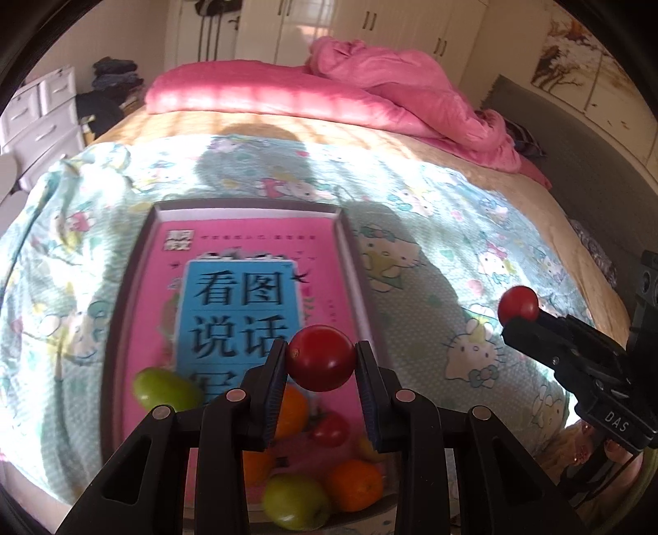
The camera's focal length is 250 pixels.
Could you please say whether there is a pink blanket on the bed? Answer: Yes, there is.
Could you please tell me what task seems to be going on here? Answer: Grippers are picking up small red tomatoes around a tray of fruit on a bed.
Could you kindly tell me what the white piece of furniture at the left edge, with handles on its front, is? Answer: A chest of drawers
what depth is the spot at (189,286) at
[cm] Tell me briefly. Answer: The spot at (189,286) sits about 21.9 cm away.
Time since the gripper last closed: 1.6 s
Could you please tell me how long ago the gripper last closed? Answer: 1.6 s
